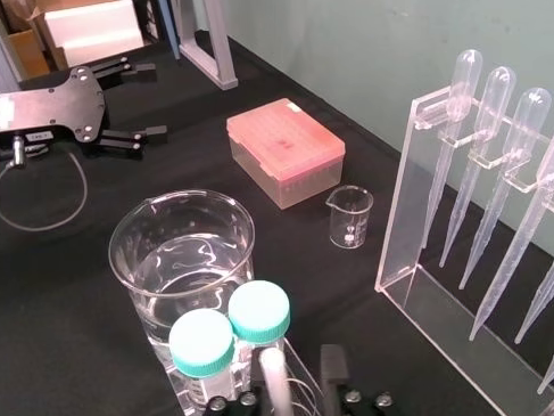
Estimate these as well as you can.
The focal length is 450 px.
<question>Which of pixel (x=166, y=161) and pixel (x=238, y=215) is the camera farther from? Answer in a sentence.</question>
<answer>Pixel (x=166, y=161) is farther.</answer>
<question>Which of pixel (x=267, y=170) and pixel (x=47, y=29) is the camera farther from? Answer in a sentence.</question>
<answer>Pixel (x=47, y=29) is farther.</answer>
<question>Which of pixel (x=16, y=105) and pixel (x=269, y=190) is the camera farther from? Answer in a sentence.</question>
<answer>Pixel (x=269, y=190) is farther.</answer>
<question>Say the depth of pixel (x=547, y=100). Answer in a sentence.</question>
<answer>I'd say 0.212 m.</answer>
